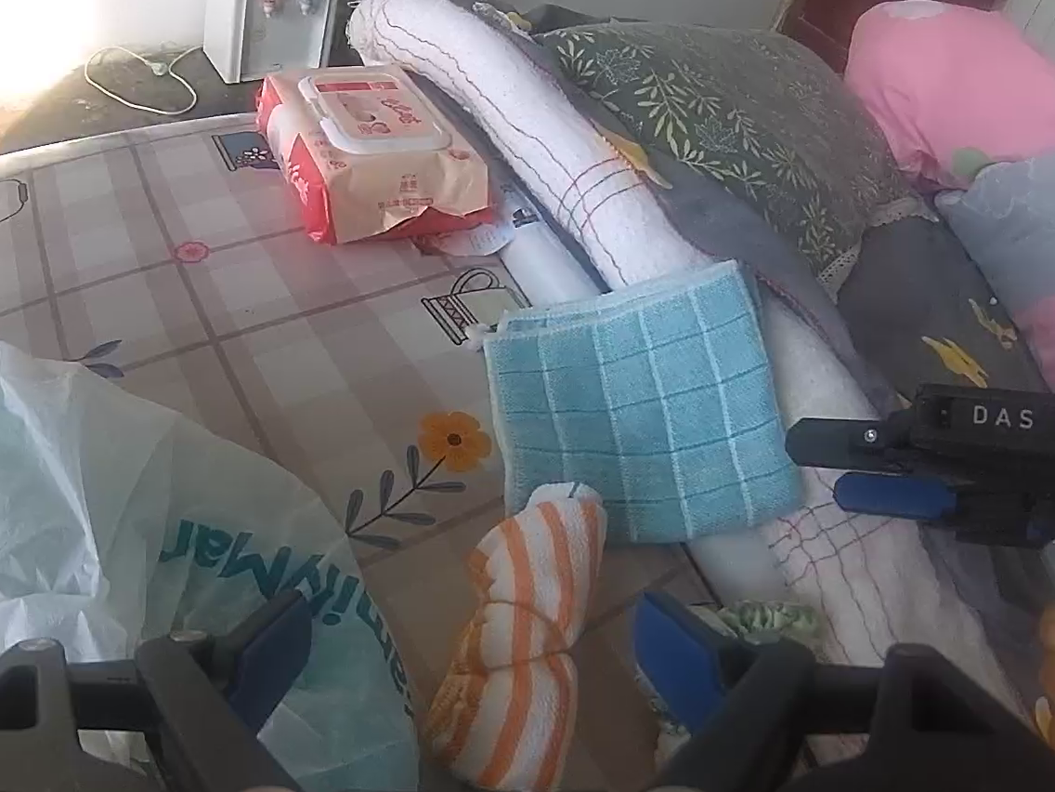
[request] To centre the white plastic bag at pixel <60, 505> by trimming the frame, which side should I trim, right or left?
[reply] right
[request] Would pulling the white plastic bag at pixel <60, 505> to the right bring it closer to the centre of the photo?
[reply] yes
